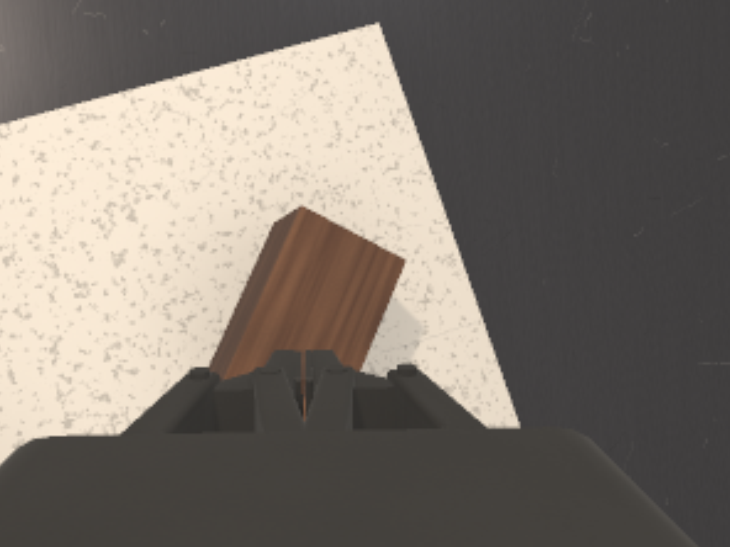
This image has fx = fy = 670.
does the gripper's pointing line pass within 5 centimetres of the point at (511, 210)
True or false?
False.

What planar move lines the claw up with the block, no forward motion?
Right by 0.2 centimetres, up by 1.7 centimetres.

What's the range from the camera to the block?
Roughly 20.1 centimetres.

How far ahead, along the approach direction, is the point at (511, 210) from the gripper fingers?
Roughly 10.8 centimetres.

